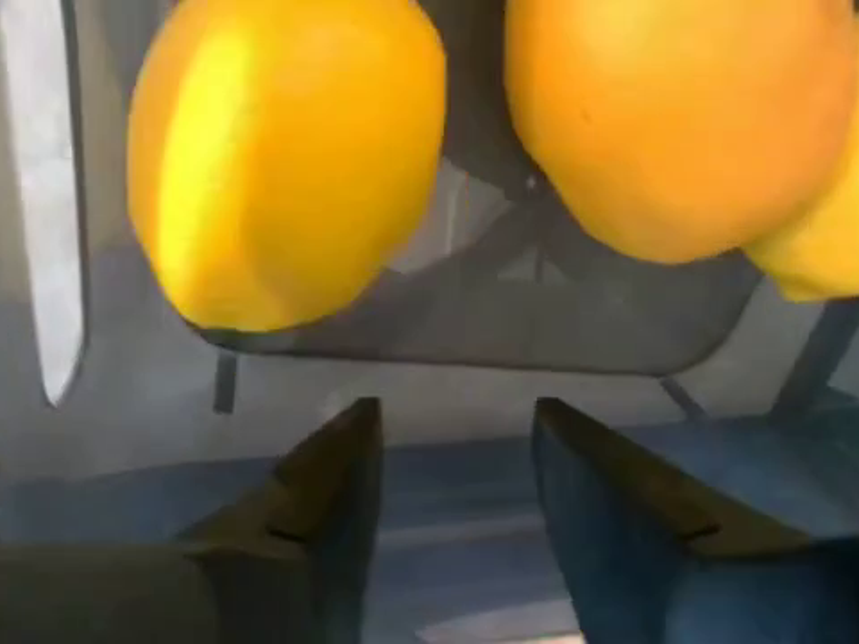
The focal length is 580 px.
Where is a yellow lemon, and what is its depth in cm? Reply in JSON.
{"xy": [287, 110], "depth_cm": 7.6}
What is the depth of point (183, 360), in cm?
15.6
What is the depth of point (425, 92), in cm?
8.5
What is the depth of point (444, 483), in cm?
19.3
